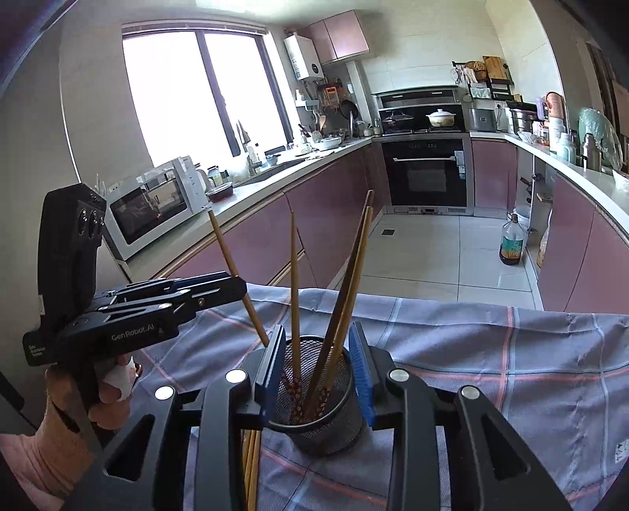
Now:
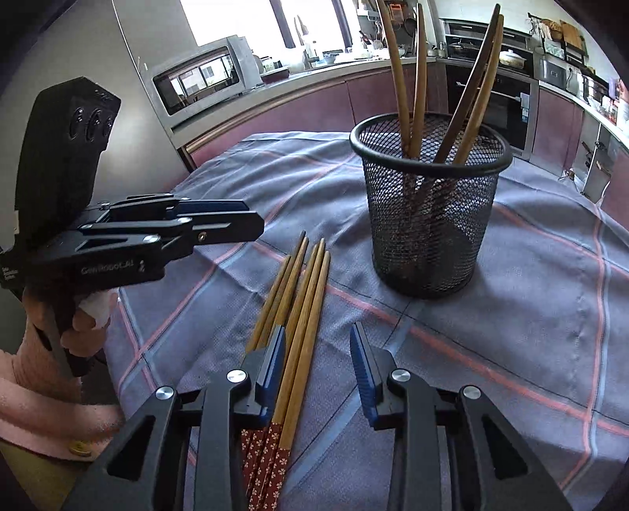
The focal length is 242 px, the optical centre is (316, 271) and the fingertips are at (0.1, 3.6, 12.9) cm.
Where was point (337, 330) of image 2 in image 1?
[269, 478]
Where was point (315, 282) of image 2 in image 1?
[252, 446]
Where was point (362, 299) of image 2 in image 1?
[282, 459]
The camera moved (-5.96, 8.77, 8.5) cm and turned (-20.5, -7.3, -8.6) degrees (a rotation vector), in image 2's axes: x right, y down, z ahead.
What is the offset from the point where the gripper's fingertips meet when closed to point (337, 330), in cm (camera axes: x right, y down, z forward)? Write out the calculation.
In image 1: (269, 478)
Lens distortion: too large to triangulate
Estimated depth ≈ 15.2 cm
Right of the camera = (x − centre x) × depth / focal length = (337 − 316) × 15.2 / 242 = 1.3 cm
Down from the camera = (y − centre y) × depth / focal length = (330 − 271) × 15.2 / 242 = 3.7 cm
Offset = (right, down, depth) − fingertips = (1.3, 3.7, 15.2) − (0.1, 3.6, 12.9) = (1.2, 0.1, 2.3) cm
Between the fingers? no
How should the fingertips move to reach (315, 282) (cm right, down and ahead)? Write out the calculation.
In image 1: (252, 446)
Lens distortion: too large to triangulate
Estimated depth ≈ 17.8 cm
Right of the camera = (x − centre x) × depth / focal length = (315 − 316) × 17.8 / 242 = -0.1 cm
Down from the camera = (y − centre y) × depth / focal length = (282 − 271) × 17.8 / 242 = 0.8 cm
Offset = (right, down, depth) − fingertips = (-0.1, 0.8, 17.8) − (0.1, 3.6, 12.9) = (-0.2, -2.8, 4.9) cm
Between the fingers? no
